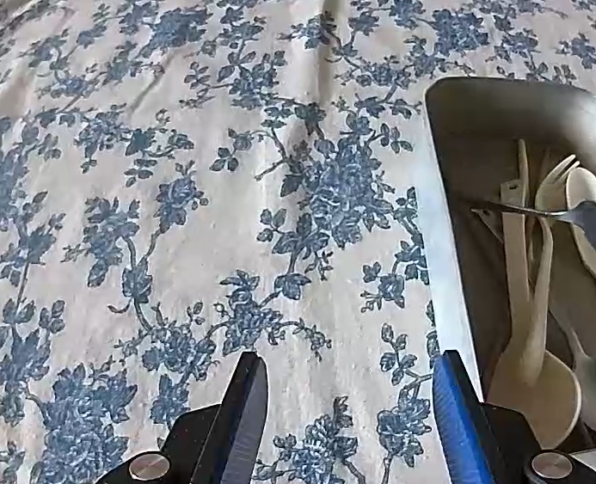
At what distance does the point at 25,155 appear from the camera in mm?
329

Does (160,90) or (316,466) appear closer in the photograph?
(316,466)

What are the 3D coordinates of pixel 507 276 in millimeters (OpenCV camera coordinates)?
(105, 18, 251)

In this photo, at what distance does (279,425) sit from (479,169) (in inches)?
7.55

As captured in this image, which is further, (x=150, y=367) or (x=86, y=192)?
(x=86, y=192)

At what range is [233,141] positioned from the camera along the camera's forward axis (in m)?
0.328

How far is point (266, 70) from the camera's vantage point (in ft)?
1.204

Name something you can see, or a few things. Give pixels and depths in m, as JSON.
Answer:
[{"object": "metal tray", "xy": [525, 101], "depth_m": 0.292}]

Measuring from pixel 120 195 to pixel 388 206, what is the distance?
159 millimetres

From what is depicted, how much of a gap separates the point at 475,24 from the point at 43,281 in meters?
0.381

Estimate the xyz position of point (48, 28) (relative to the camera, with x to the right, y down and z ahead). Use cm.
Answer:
(-23.1, -19.0, 41.5)

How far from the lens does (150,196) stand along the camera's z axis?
0.305 m

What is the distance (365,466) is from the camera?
0.220 m

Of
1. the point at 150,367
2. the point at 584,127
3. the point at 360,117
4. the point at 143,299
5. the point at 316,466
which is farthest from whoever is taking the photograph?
the point at 360,117

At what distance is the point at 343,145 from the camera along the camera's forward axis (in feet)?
1.068

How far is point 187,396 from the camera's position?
24.0cm

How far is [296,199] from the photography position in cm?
30.1
